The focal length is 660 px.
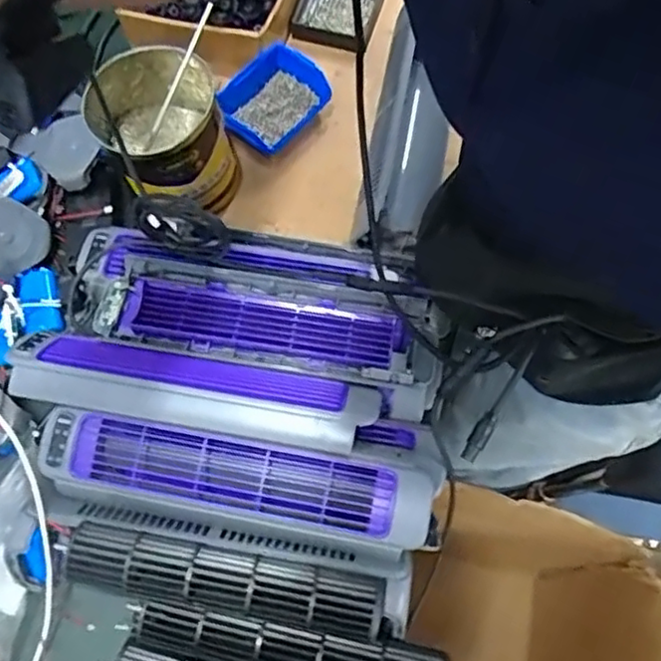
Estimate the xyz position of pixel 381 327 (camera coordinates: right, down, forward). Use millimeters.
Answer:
(44, -3, 570)

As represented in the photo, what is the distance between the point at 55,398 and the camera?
51.1cm

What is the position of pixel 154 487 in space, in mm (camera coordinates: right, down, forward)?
(-136, 122, 512)

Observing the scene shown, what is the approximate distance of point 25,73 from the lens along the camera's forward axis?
285mm

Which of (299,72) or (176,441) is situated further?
(299,72)

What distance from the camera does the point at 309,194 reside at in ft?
2.27

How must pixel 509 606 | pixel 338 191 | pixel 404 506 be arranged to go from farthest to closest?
pixel 509 606, pixel 338 191, pixel 404 506

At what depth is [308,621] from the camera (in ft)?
1.48

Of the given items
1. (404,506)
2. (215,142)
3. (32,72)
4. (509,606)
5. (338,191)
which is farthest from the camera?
(509,606)

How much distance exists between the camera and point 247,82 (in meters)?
0.71

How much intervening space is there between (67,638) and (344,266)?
399mm

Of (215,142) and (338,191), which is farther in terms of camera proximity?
(338,191)

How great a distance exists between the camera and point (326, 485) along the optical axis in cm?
49.5

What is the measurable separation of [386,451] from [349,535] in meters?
0.07

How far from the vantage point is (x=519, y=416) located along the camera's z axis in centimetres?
60.9

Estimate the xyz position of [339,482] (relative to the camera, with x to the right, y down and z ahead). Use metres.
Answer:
(0.007, 0.114, 0.495)

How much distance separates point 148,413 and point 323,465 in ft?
0.47

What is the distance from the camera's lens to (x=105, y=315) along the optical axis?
58.3cm

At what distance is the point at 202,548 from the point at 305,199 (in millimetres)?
371

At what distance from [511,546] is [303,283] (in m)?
0.80

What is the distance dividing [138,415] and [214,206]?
0.26 m

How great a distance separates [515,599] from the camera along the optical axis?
117.1 centimetres

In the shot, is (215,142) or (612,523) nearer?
(215,142)
